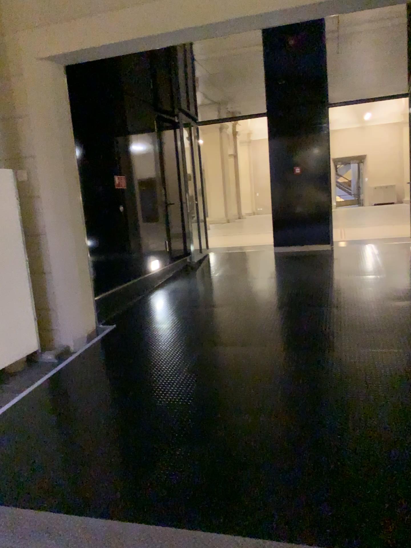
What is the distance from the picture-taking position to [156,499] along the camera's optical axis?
7.45 feet

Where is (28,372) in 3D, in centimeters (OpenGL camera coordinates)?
(-158, -94, -408)

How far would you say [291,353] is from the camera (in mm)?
3764

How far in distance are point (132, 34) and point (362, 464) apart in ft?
12.8

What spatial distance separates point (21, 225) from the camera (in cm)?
449

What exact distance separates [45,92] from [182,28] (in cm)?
151

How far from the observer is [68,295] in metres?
4.89

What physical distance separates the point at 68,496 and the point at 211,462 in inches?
30.4

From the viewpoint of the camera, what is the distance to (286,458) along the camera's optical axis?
2504mm

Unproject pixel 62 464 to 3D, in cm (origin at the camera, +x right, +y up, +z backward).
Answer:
(-83, -114, -264)

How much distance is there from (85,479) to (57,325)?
2533mm

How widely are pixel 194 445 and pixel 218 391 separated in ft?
2.12

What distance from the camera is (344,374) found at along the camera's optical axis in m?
3.34

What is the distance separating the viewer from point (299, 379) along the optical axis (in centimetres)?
337

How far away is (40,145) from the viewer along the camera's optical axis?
4543 mm

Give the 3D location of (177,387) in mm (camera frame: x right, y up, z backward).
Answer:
(-203, -902, -3438)

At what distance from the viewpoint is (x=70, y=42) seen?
4.32 metres

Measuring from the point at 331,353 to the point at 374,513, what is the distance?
67.9 inches
